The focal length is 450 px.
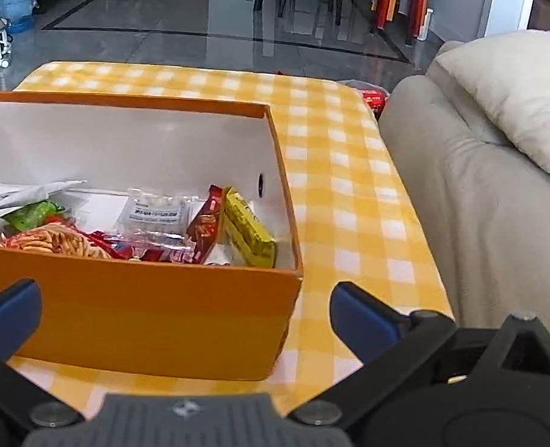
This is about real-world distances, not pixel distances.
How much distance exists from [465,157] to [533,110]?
0.142 m

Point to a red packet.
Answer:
(374, 100)

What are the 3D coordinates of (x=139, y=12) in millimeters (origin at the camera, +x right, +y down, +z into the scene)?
(-808, -1308, 2479)

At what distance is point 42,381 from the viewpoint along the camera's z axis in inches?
10.75

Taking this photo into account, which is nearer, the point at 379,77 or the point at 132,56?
the point at 132,56

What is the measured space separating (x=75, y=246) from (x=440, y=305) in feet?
1.046

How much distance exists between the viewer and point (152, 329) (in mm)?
264

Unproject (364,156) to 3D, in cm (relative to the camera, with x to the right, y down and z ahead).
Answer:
(11.9, -8.6, 58.3)

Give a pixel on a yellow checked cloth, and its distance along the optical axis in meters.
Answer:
(338, 157), 0.572 meters

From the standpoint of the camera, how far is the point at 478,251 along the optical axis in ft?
1.891

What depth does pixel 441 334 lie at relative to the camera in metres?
0.088

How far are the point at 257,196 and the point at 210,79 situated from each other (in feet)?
1.192

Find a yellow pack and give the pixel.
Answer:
(248, 232)

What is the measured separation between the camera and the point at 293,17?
8.914 ft

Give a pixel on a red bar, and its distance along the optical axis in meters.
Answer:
(206,220), 0.412 meters

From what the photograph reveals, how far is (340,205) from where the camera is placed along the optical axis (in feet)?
1.606

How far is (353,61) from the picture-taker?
2.183 meters

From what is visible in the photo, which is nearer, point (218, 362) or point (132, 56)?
point (218, 362)

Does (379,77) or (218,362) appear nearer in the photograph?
(218,362)

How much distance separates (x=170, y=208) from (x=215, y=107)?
10.2 cm

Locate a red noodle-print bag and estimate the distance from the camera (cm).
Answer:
(56, 241), 28.1 cm

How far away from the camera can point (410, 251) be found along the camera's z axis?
450mm

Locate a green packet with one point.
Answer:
(29, 217)
